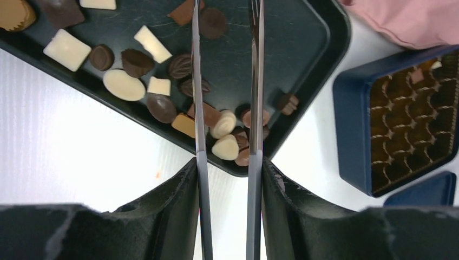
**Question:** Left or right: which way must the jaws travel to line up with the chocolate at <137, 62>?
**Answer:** Left

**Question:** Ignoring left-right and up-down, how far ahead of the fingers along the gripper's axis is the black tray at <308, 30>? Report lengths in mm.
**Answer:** Approx. 201 mm

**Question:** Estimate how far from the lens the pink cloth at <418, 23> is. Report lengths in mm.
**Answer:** Approx. 308 mm

